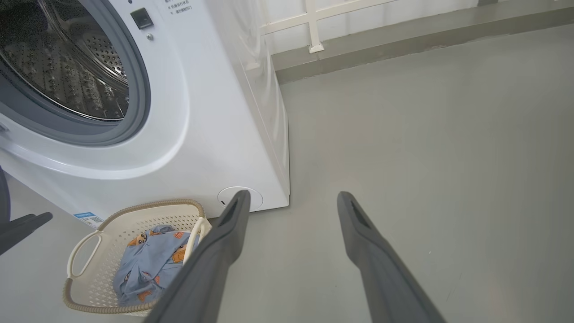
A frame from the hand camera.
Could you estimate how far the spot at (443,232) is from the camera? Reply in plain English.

Looks like 0.424 metres.

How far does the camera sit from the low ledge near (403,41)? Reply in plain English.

Roughly 0.959 metres.

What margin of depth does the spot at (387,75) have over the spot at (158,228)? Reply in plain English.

by 0.371 metres

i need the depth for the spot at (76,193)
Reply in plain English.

Approximately 0.497 metres.

